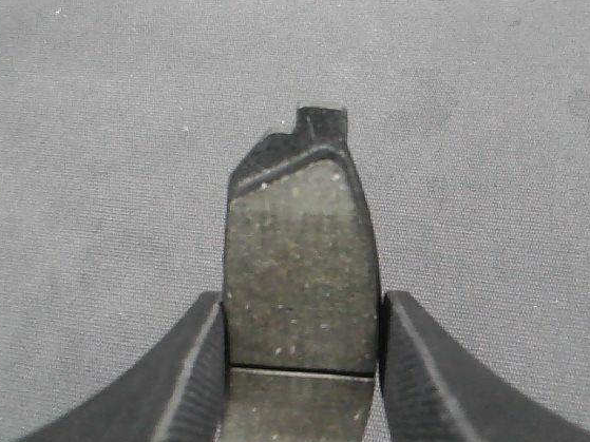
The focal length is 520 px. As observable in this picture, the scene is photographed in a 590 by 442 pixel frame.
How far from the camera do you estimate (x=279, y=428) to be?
0.12m

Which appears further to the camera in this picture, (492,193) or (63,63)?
(63,63)

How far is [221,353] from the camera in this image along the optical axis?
10.6cm

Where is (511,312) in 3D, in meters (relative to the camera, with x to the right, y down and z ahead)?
(0.121, 0.051, 0.293)

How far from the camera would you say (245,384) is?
0.12m

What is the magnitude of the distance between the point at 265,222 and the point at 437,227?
0.23 m

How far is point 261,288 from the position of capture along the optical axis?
0.357 feet

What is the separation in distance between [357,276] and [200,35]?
0.36 m

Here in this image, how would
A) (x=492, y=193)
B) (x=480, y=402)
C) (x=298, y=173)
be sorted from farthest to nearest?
1. (x=492, y=193)
2. (x=298, y=173)
3. (x=480, y=402)

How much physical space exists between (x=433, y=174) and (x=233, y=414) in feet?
0.82

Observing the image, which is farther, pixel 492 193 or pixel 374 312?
pixel 492 193

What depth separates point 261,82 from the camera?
38.5 cm

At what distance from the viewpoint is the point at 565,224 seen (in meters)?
0.31

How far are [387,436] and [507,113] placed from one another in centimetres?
21.9

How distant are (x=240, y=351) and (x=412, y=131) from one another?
0.27 metres

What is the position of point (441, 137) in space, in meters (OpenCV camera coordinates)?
(0.098, -0.056, 0.346)

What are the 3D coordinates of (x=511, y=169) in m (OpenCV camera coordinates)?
(0.138, -0.033, 0.330)

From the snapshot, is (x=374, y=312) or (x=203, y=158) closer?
(x=374, y=312)

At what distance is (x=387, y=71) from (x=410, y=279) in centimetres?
15.8

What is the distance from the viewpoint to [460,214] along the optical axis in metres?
0.32

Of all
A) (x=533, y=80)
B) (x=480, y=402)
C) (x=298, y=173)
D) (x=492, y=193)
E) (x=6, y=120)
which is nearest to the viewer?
(x=480, y=402)

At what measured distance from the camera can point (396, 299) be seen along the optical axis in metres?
0.11

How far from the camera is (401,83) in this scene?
0.37 m
